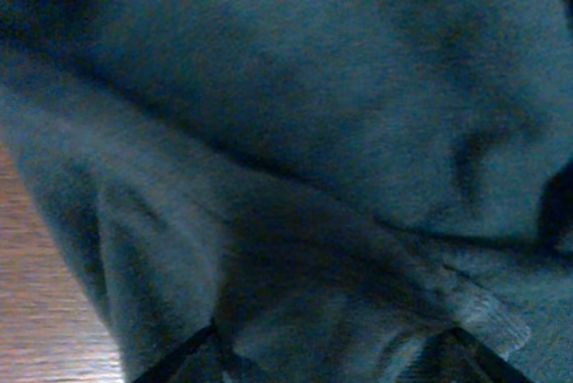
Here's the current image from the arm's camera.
- how much further does the gripper need to advance to be level with the T-shirt at column 351, row 176
Roughly is fine. Write numbers in words.
- two centimetres
- Report the T-shirt at column 351, row 176's offset above or below the gripper's aim line in the gripper frame. Roughly is fine. Write numbers in words.
- four centimetres up
